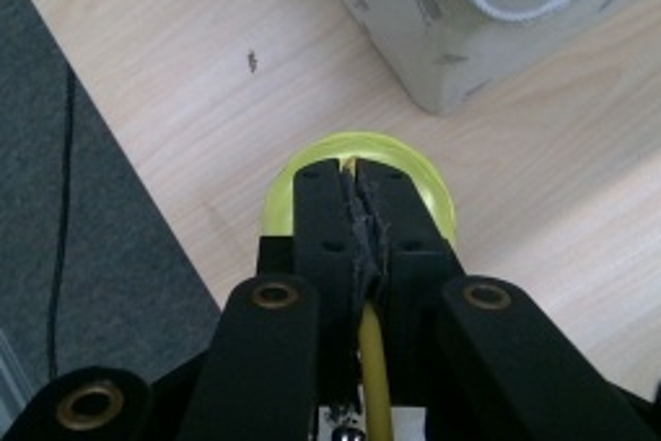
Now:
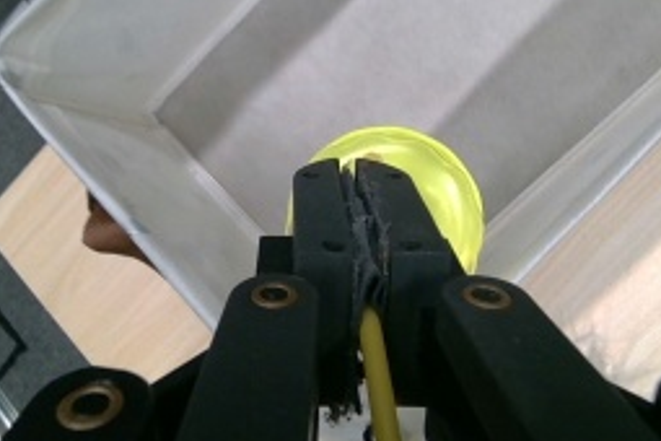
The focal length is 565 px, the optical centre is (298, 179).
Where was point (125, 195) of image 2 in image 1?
out of view
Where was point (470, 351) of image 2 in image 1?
on the gripper
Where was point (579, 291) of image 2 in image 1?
out of view
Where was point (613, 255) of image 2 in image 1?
out of view
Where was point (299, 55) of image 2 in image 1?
out of view
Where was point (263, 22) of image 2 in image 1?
out of view
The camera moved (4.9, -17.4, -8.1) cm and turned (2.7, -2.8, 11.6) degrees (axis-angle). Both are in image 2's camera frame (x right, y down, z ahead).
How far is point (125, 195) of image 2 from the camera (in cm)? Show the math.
Same point in image 1: out of view, so can't triangulate
Depth: about 30.4 cm
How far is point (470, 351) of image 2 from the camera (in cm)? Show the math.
Same point in image 1: it moves with the camera, so can't triangulate
Depth: about 6.5 cm
